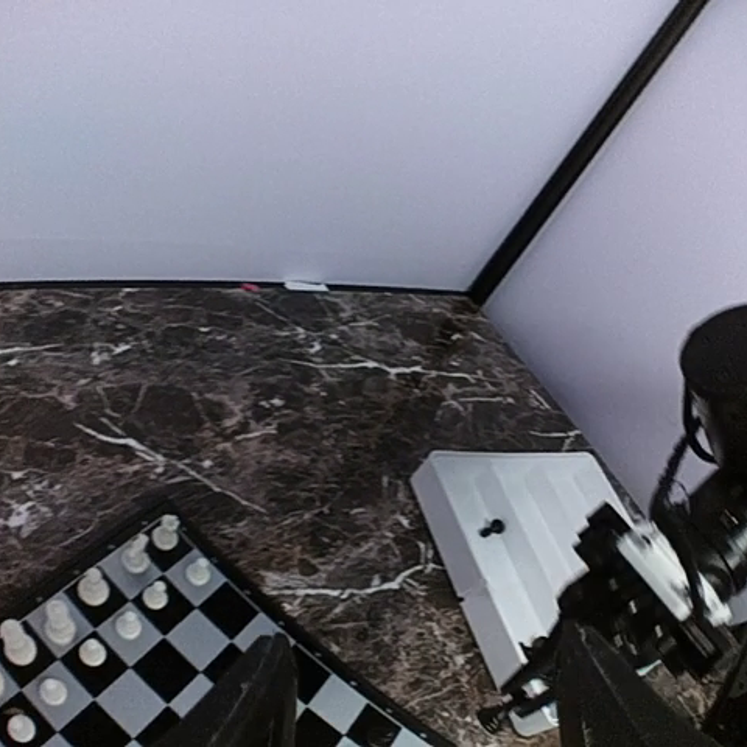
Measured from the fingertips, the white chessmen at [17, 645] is twenty-six centimetres away.
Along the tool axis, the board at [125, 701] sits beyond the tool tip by eight centimetres.
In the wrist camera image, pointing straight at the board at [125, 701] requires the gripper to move down.
